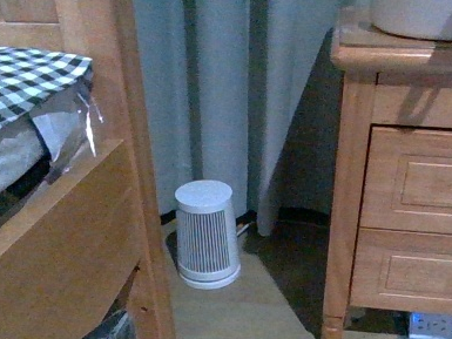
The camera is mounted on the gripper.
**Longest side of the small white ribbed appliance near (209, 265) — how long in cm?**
22.1

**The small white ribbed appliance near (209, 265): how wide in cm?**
11.5

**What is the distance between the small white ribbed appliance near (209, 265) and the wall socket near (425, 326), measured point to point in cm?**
42.8

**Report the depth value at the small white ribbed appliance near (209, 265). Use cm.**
94.8

